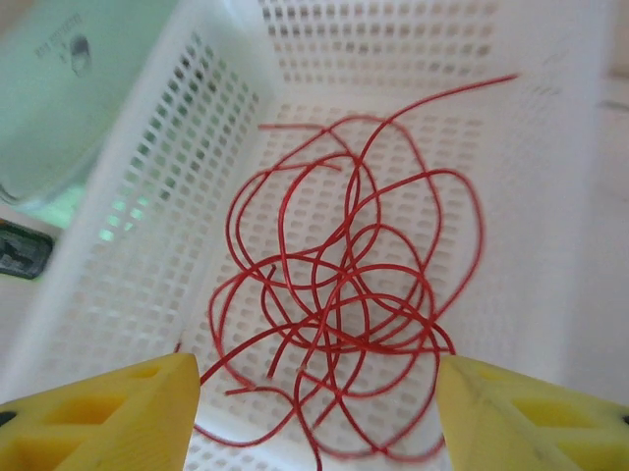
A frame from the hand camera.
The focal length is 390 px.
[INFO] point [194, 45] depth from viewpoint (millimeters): 276
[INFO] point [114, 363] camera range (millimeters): 253
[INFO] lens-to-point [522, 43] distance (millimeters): 226
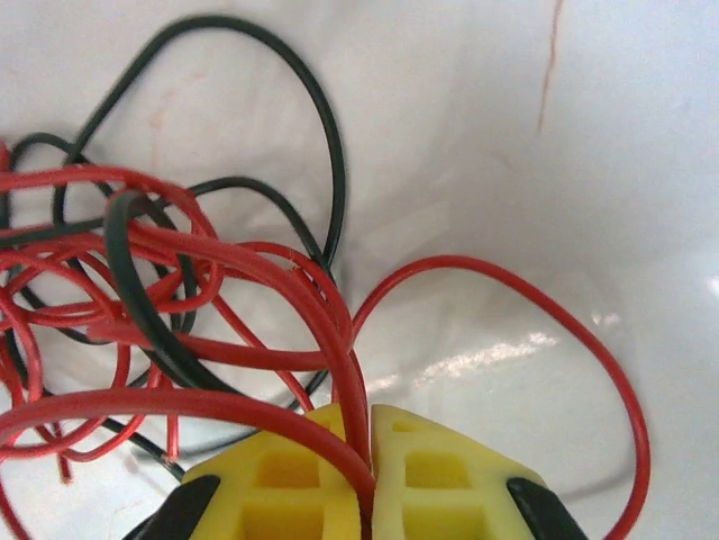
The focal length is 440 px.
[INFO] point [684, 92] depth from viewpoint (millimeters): 86
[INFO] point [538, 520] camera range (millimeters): 54
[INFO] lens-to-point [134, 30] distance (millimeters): 116
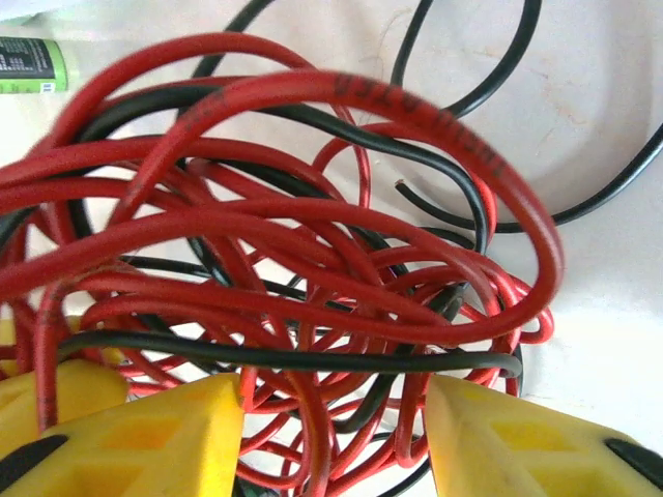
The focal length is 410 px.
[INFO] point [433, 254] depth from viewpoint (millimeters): 84
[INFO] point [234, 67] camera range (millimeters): 197
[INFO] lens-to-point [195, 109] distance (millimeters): 63
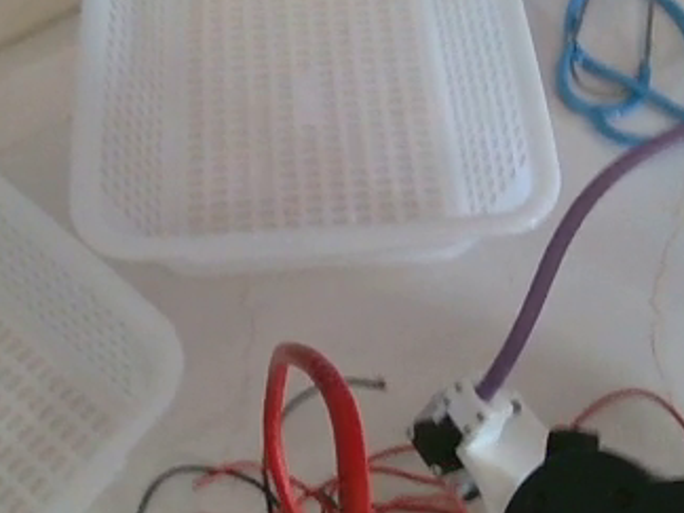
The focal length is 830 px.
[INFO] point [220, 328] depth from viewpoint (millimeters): 518
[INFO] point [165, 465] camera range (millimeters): 478
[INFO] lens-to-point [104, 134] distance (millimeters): 475
